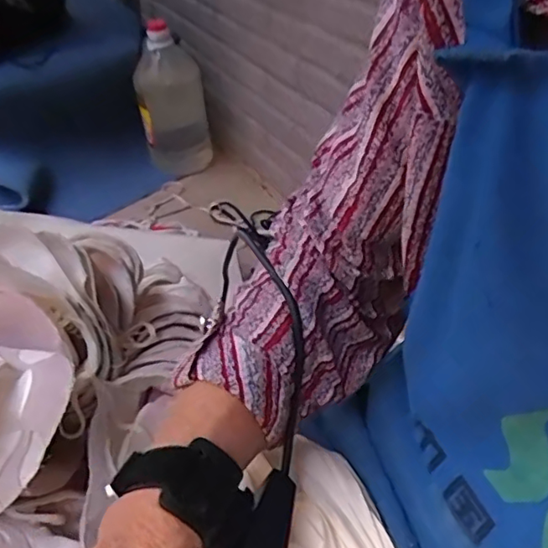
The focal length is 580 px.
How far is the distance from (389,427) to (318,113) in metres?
0.871

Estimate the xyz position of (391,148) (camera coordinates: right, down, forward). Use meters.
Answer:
(0.057, -0.061, 0.280)

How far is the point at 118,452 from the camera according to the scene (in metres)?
0.672

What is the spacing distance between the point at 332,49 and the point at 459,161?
0.849m

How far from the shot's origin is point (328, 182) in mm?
314

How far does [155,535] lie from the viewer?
24.3cm

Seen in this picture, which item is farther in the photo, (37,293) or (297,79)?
(297,79)

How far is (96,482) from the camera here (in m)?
0.598

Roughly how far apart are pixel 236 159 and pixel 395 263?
1.182 m

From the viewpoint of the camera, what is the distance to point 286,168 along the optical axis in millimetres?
1240

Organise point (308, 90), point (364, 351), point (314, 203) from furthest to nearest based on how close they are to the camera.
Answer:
point (308, 90)
point (364, 351)
point (314, 203)

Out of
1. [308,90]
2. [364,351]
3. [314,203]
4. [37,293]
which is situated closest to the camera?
[314,203]

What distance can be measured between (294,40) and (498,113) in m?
0.919

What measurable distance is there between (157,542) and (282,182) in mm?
1067

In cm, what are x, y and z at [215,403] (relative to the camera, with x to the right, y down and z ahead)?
(-2.9, 6.4, 28.6)

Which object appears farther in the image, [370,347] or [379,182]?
[370,347]

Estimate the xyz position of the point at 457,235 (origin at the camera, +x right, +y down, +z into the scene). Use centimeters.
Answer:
(7.9, -1.6, 24.7)

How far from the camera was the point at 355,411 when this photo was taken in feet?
1.265

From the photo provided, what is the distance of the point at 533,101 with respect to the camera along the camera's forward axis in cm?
20.1

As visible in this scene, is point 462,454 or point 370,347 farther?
point 370,347

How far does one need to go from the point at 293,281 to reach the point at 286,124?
95.7cm

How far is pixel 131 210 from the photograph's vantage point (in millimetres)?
1371

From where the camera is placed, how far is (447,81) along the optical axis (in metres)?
0.245
